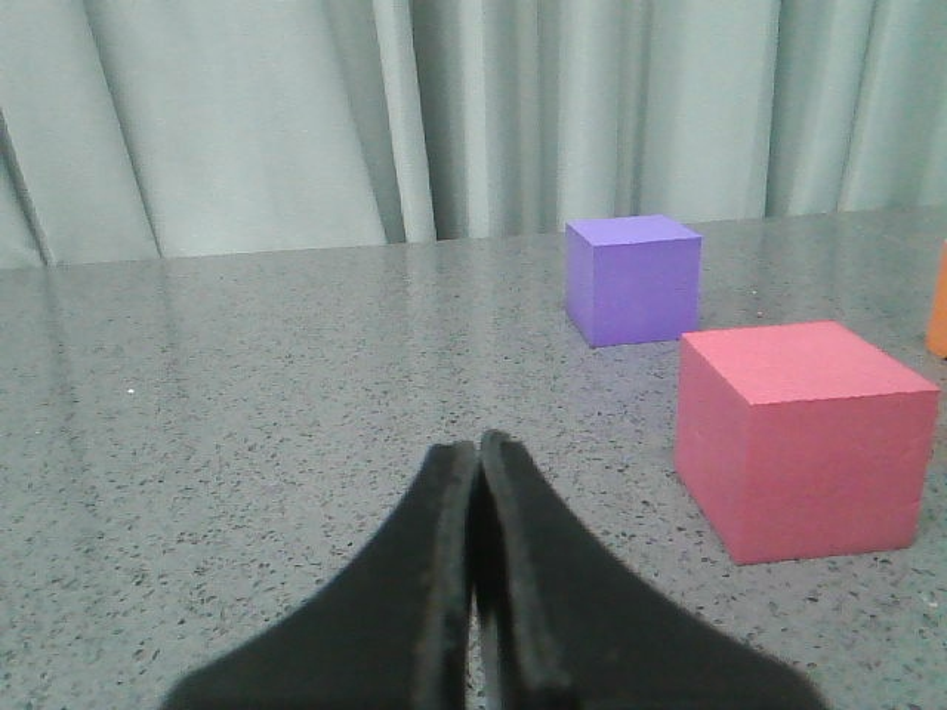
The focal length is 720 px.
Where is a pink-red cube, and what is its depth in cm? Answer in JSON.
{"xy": [807, 428], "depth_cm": 22.2}
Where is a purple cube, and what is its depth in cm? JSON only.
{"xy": [632, 266], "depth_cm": 39.5}
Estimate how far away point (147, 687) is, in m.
0.204
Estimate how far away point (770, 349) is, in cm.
25.4
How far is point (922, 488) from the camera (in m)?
0.233
